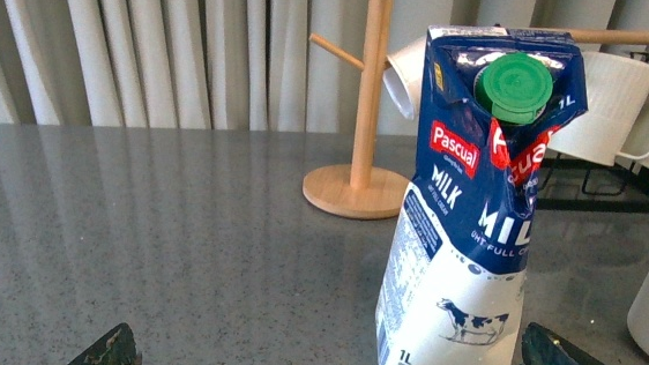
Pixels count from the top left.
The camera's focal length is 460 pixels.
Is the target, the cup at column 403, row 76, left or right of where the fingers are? Right.
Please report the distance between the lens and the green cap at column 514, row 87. About 19.9cm.
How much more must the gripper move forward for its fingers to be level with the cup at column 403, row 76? About 37.0cm.
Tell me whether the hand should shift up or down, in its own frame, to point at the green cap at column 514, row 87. Up.
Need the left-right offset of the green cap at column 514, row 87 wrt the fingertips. Right: 9.3cm.
